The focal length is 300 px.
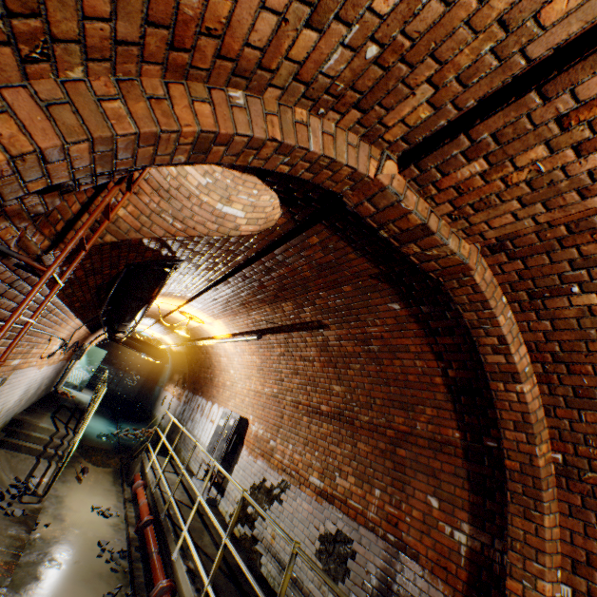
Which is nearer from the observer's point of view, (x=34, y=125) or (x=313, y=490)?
(x=34, y=125)

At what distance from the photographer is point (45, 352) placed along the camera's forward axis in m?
5.83

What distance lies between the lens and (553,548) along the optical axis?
232 centimetres

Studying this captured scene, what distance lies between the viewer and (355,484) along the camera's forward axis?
13.7ft

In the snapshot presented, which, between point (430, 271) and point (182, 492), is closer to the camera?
point (430, 271)

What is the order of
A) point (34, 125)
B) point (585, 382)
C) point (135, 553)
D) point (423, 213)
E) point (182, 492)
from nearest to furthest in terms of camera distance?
point (34, 125) < point (423, 213) < point (585, 382) < point (135, 553) < point (182, 492)

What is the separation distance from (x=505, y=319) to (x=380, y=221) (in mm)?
1327

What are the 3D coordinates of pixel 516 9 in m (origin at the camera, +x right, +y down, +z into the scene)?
(0.82, -1.09, 1.16)

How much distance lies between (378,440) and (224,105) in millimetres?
4124

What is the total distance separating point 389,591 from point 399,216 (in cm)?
386

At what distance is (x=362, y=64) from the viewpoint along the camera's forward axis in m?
1.39

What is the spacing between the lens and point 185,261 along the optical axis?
173 inches

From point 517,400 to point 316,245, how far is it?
2.18 m

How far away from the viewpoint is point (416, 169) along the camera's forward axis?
6.10ft

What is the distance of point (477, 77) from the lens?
1417 mm

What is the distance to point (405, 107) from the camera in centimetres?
162

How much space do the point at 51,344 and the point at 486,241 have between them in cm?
731

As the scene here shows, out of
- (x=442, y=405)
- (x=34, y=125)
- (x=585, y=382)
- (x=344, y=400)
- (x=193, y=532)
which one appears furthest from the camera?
(x=193, y=532)

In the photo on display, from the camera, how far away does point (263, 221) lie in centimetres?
336

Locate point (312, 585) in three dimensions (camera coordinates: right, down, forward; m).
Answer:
(0.18, 3.77, 3.97)

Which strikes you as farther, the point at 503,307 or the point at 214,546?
the point at 214,546

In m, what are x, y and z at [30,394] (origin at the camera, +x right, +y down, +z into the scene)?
(-6.63, 2.37, 7.50)

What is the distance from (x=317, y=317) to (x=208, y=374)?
7964 millimetres
